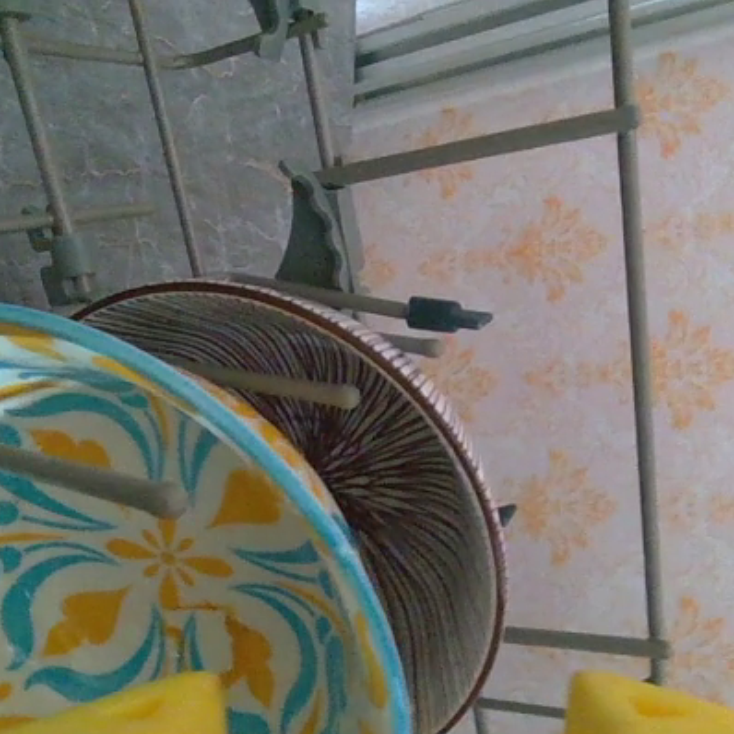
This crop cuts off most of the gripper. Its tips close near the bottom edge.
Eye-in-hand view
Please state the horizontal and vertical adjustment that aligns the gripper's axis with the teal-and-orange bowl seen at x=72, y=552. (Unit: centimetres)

In the tool frame, pointing the fingers straight at the teal-and-orange bowl seen at x=72, y=552 calls for a shift of 7.1 cm to the left and 2.0 cm down.

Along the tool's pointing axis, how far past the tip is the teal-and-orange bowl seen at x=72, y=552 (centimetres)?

Depth-wise, along the approach, the teal-and-orange bowl seen at x=72, y=552 lies in front of the fingers by 6.3 cm.

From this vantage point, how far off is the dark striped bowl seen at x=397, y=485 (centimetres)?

From the lens, the dark striped bowl seen at x=397, y=485 is about 14.5 cm away.

